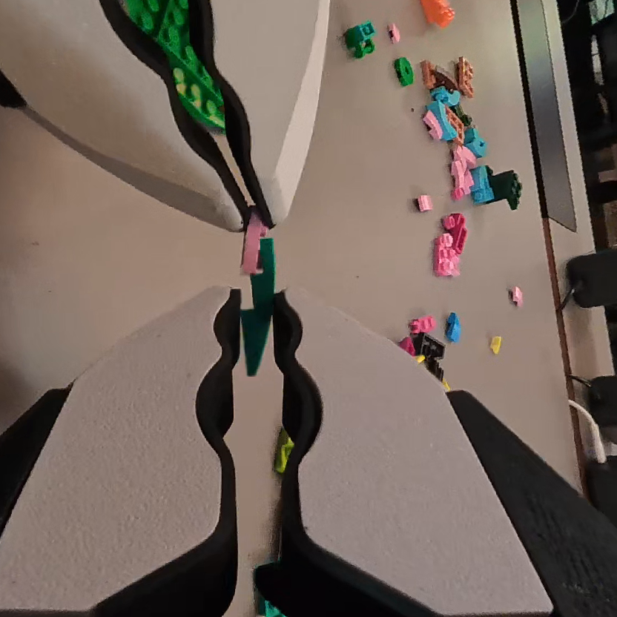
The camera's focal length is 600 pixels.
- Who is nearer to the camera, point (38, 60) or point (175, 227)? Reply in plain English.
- Point (38, 60) is in front.
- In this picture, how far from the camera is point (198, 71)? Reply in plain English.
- I'd estimate 199 millimetres.
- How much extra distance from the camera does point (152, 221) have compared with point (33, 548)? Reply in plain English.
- Roughly 118 millimetres.
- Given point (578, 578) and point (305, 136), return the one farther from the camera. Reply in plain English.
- point (305, 136)
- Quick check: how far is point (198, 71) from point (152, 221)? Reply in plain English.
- Around 54 millimetres, point to point.
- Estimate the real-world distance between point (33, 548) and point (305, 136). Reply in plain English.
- Best guess: 94 millimetres.
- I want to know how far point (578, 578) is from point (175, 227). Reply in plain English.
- Just about 155 millimetres.
